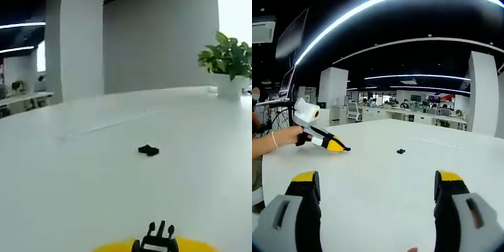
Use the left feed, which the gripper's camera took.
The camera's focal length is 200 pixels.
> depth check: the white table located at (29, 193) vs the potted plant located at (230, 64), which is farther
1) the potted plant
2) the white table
1
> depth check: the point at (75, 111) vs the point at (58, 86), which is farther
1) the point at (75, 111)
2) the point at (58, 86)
2
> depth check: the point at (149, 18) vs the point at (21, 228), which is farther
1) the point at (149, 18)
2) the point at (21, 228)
1
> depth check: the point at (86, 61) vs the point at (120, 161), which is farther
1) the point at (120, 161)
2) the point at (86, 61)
2
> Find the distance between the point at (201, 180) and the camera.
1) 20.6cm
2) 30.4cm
1
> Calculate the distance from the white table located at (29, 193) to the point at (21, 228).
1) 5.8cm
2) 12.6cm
1
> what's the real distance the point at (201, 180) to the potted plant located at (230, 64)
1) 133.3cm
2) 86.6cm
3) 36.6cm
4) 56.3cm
2
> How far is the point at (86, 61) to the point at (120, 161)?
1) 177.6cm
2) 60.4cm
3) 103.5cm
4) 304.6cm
4
